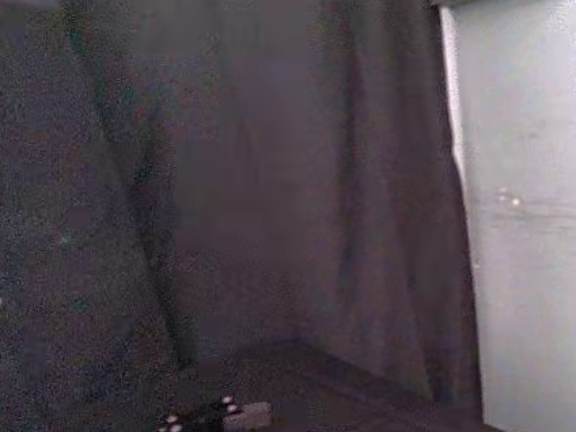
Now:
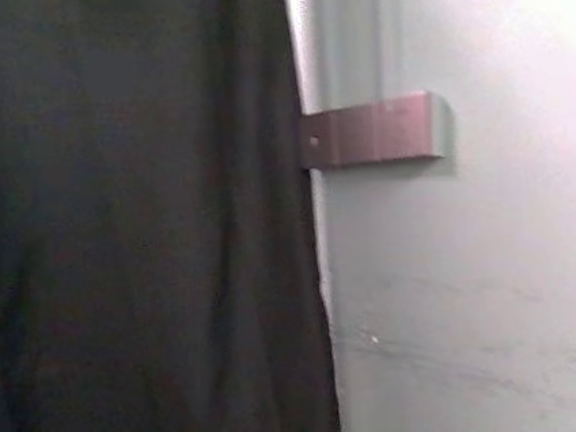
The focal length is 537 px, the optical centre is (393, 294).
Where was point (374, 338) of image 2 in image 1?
[515, 201]
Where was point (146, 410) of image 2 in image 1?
[277, 282]
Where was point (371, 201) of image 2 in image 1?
[514, 34]
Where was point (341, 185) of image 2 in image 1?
[478, 18]
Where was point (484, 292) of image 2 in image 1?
out of view
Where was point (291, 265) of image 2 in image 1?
[420, 122]
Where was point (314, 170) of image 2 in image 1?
[445, 9]
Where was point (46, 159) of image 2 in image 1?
[164, 1]
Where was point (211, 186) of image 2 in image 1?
[332, 31]
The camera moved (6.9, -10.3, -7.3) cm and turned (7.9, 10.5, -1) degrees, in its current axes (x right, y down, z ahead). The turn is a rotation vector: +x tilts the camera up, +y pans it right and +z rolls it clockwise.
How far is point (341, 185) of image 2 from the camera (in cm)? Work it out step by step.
In image 1: (478, 18)
Lens distortion: small
With the camera's turn undone = (478, 18) rotated by (-7.9, -10.5, 1) degrees = (381, 109)
Disparity in y = 109 - 185 = -76 px
Pixels from centre = 109 - 294 = -185 px
Depth = (focal length * move down - pixels from centre * move ahead) / disparity = (537 * (-10.3) - (-185) * (-7.3)) / (-76) = (-5531.1 - 1350.5) / (-76) = -6881.6 / (-76) = 90.5 cm
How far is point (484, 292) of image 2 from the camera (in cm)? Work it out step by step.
In image 1: out of view, so can't triangulate
Depth by eye ~ 78.3 cm
